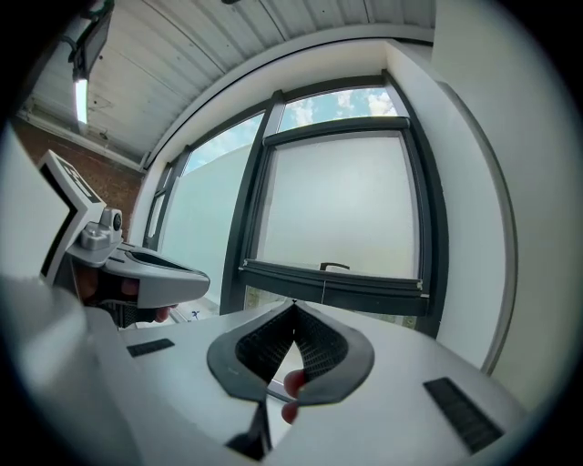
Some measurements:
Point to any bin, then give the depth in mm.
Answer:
No bin visible.
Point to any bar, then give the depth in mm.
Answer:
(332,280), 508 millimetres
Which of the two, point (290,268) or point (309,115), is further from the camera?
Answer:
Point (309,115).
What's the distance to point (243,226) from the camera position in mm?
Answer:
710 millimetres.
